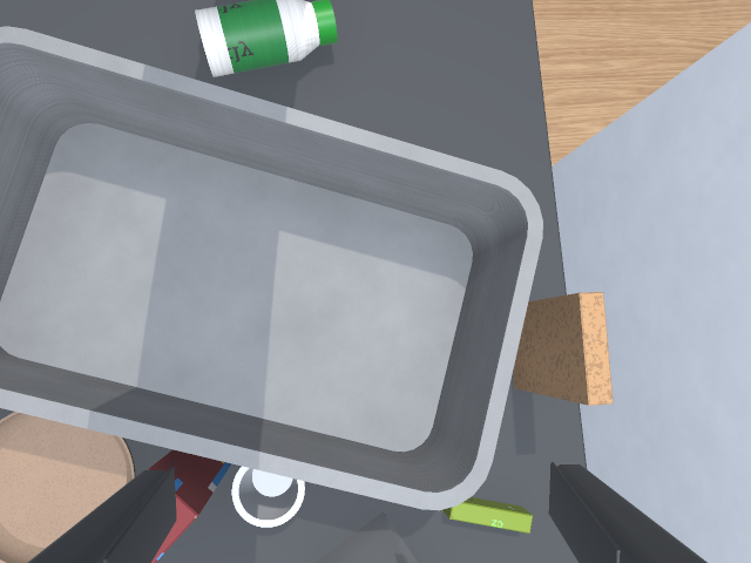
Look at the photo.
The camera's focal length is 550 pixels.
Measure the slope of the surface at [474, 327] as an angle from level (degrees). 90
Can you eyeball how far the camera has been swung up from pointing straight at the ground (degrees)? 9
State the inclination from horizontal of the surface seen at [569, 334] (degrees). 90
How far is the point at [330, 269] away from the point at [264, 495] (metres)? 0.165
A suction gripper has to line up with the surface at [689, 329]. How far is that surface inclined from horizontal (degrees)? 90
